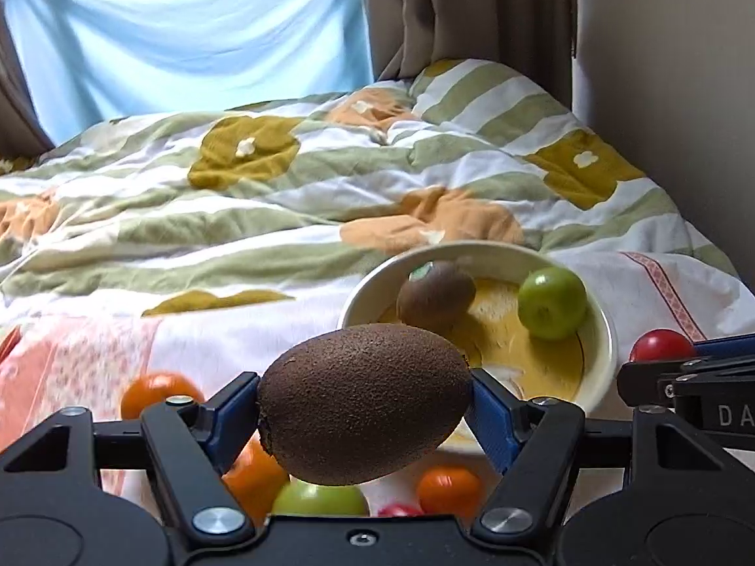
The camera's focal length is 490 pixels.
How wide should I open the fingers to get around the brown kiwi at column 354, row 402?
approximately 43 mm
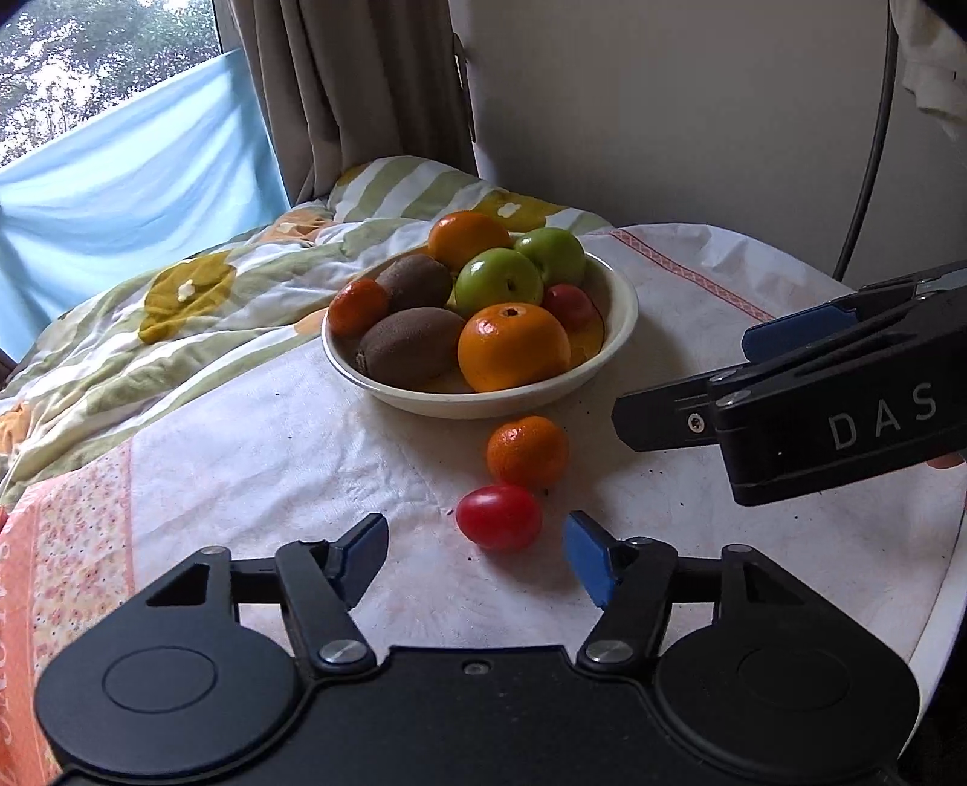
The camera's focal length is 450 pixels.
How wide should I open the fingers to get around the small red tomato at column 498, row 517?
approximately 36 mm
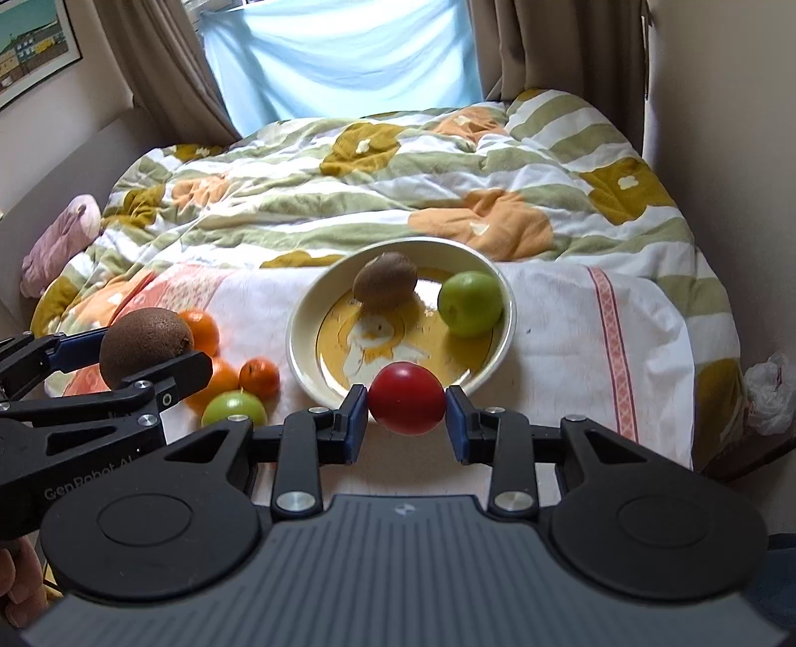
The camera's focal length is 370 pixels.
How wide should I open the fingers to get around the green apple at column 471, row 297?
approximately 54 mm
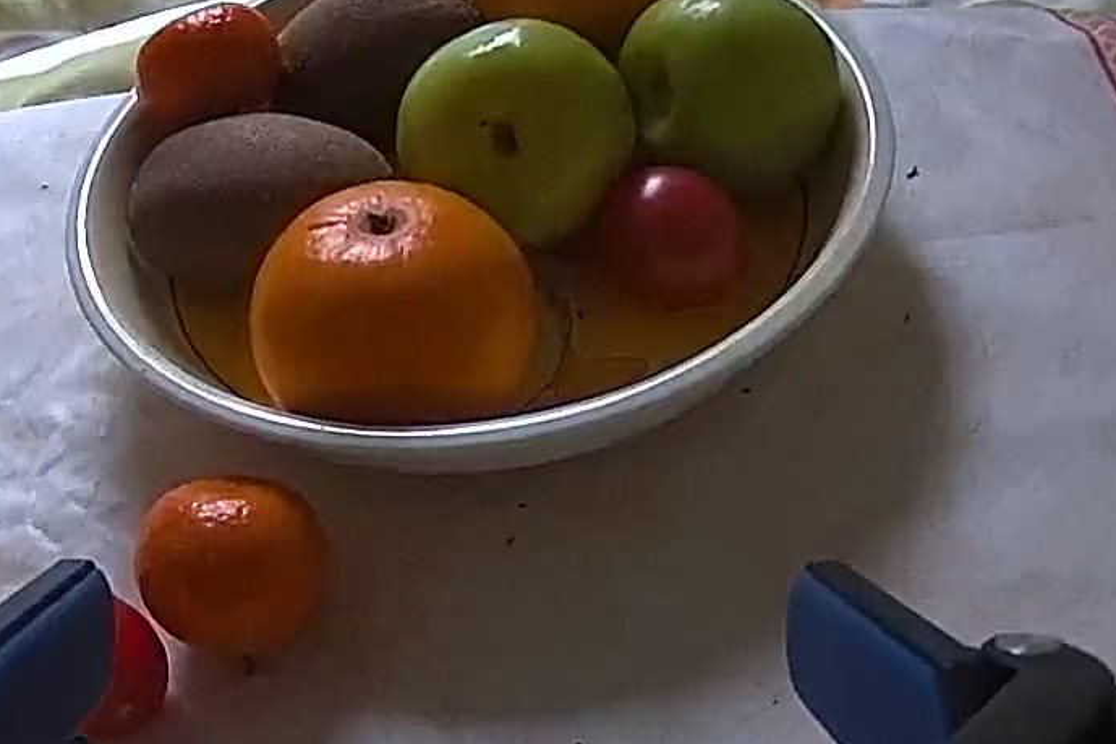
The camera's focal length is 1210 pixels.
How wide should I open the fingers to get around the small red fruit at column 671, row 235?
approximately 35 mm
